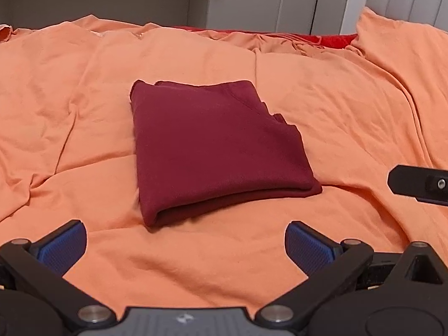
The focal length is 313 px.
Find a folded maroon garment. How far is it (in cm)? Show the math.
Pixel: (216, 147)
Edges: (135, 156), (290, 124)
Span in the image = sqrt((290 - 135)^2 + (156 - 124)^2) = 158 px
Real span ≈ 19.5 cm
Distance = focal length * real span / span in the image = 313 * 19.5 / 158 = 38.6 cm
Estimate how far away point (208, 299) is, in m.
0.235
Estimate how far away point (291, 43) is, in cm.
131.0
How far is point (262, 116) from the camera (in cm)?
41.5
